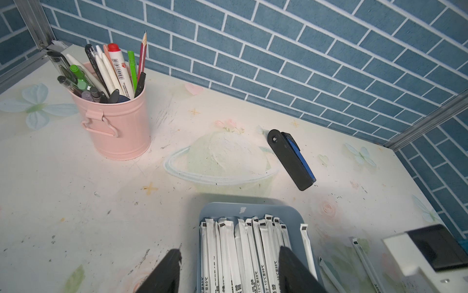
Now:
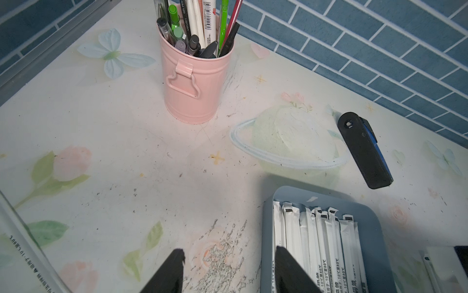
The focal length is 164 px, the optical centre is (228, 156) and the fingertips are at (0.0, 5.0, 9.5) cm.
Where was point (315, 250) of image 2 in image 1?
[249, 258]
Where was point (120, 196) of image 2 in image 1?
[33, 247]
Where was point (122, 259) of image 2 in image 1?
out of view
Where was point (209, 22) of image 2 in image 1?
[121, 73]
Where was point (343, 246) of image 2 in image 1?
[278, 248]
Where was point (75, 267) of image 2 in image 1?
out of view
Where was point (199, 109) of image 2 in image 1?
[126, 146]
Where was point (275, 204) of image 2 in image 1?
[208, 221]
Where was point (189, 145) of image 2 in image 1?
[119, 181]
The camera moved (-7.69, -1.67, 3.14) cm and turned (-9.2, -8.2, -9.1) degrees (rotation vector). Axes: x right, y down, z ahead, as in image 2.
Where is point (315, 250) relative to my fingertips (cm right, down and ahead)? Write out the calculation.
Match in image 1: (249, 258)
Lens distortion: small
With the camera's turn undone = (249, 258) rotated by (9.2, 8.2, 9.1) degrees = (257, 230)
Shift in x = 257 − 315 = -58 px
Pixels from centre = 257 − 228 = 29 px
Depth = (focal length × move right − pixels from centre × move ahead) ÷ shift = (164 × (-7.69) − 29 × 3.14) ÷ (-58) = (-1261.16 − 91.06) ÷ (-58) = -1352.22 ÷ (-58) = 23.3 cm
Right of the camera ≈ 12.3 cm
Down from the camera ≈ 12.5 cm
From the fingertips = (right, down, depth) − fingertips = (12.3, 12.5, 23.3) − (0.0, 5.0, 9.5) = (12.3, 7.5, 13.8) cm
Would the fingertips close on that exact spot? no
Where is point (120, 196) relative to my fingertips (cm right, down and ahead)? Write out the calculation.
Match in image 1: (33, 247)
Lens distortion: small
With the camera's turn undone = (33, 247) rotated by (9.2, 8.2, 9.1) degrees = (82, 182)
Shift in x = 82 − 120 = -38 px
Pixels from centre = 82 − 228 = -146 px
Depth = (focal length × move right − pixels from centre × move ahead) ÷ shift = (164 × (-7.69) − (-146) × 3.14) ÷ (-38) = (-1261.16 − (-458.44)) ÷ (-38) = -802.72 ÷ (-38) = 21.1 cm
Right of the camera ≈ -13.9 cm
Down from the camera ≈ 4.8 cm
From the fingertips = (right, down, depth) − fingertips = (-13.9, 4.8, 21.1) − (0.0, 5.0, 9.5) = (-13.9, -0.2, 11.6) cm
Would the fingertips close on that exact spot? no
